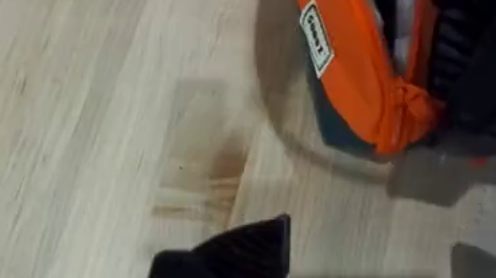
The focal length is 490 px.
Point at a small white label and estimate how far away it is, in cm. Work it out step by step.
Location: (311, 17)
Edges: (306, 7), (326, 66)
Size in the image = √((326 - 306)² + (66 - 7)²) = 62 px
Physical size ≈ 3.4 cm
Distance = focal length × physical size / size in the image = 490 × 3.4 / 62 = 26.9 cm
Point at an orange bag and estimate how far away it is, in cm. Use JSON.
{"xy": [384, 105], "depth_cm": 23.1}
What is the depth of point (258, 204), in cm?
28.4
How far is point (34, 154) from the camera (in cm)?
29.2
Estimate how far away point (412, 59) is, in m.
0.217
